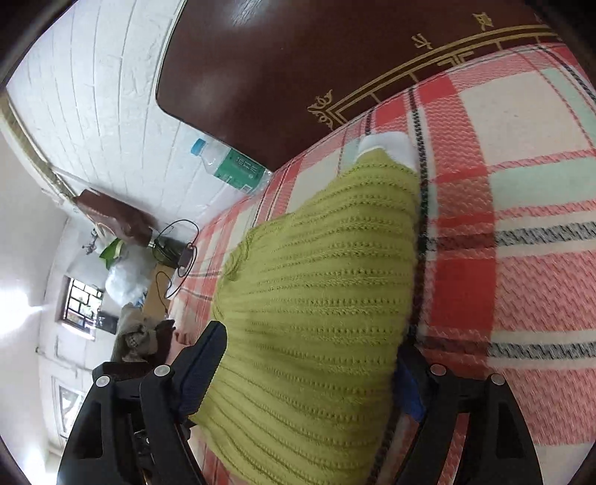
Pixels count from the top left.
Q1. depth of point 417,109
(in centimetres)
A1. Depth: 13.8 cm.

Q2. depth of point 420,398
(in centimetres)
A2. Depth: 6.1 cm.

Q3. depth of point 351,407
(in centimetres)
A3. Depth: 7.6 cm.

Q4. depth of point 152,180
(in centimetres)
A4. Depth: 54.6 cm.

Q5. depth of point 274,69
(in centimetres)
A5. Depth: 19.1 cm.

